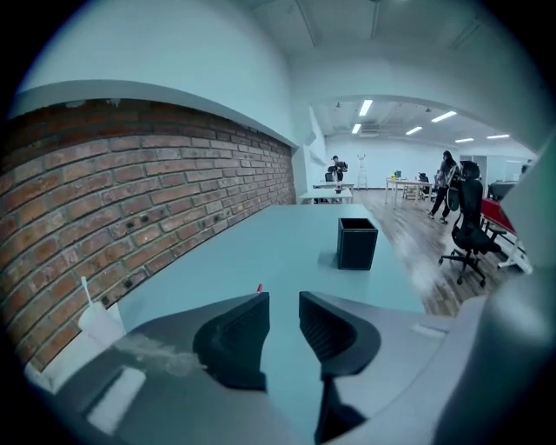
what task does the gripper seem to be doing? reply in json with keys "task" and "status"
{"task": "possibly putting something into the black container or picking it up", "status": "gripper open, not touching the container"}
Measure how far point <391, 219> and the black square pen holder at <358, 242> are from each other. Give it in meters. Just the number.
2.852
Does point <348, 266> lie farther from the camera than point <385, 122>? (Y/N)
N
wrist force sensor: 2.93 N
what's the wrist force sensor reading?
2.93 N
From this vantage point, how far off is point <391, 219>? Give it in meters. Just the number.
2.233
what depth is the black square pen holder at <358, 242> at
Give it in meters. Just the number.
0.282
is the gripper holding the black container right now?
no, the container is standing on the table past the gripper.
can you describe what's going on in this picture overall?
it's a wide fisheye view of a bright, open indoor workspace, with dark gripper fingers reaching over a long pale table beside a brick wall. a black open-topped container sits on the table. further back there are people, more tables and an office chair under ceiling lights.
